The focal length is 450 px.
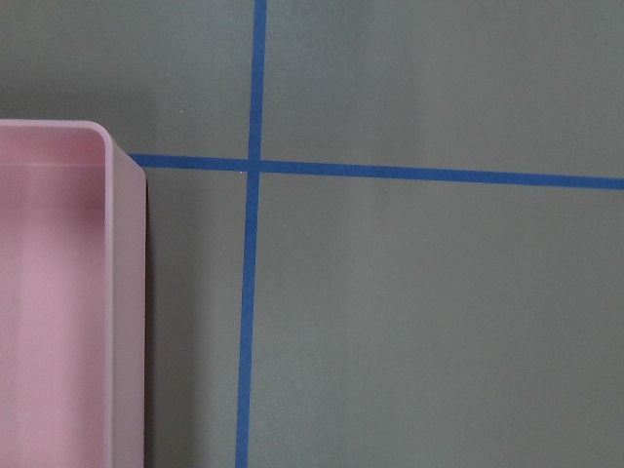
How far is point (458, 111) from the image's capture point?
1.262 feet

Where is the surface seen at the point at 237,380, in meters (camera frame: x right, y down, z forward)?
(-0.062, 0.122, 0.372)

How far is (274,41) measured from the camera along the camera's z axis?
0.37 meters

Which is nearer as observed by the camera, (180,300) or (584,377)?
(180,300)

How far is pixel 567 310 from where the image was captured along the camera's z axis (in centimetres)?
39.2

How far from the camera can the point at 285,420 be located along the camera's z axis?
37.4 cm

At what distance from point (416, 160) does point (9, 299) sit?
0.35 meters

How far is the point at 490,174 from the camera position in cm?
38.7

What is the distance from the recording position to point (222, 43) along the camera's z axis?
37.1 centimetres

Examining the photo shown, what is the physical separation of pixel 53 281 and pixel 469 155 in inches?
14.08

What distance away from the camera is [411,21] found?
382mm

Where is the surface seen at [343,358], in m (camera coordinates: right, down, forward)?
(0.026, 0.106, 0.378)

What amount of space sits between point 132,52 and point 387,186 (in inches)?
9.30

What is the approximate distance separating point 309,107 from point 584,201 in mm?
252

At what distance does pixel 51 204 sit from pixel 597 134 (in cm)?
46.3

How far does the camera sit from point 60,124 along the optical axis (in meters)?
0.26

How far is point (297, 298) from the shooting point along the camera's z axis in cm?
37.6

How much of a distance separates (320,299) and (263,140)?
0.460ft

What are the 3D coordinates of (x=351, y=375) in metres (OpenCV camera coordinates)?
(0.032, 0.120, 0.379)
